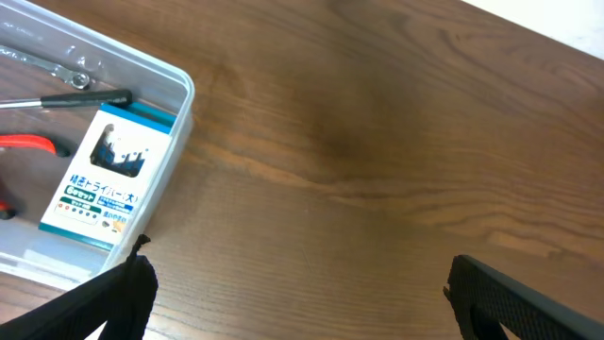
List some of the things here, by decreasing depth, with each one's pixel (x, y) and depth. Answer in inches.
1. silver wrench: [80, 80]; 12.9 in
2. black handled screwdriver: [116, 97]; 12.7 in
3. clear plastic bin: [30, 178]; 11.9 in
4. red handled pliers: [23, 141]; 11.8 in

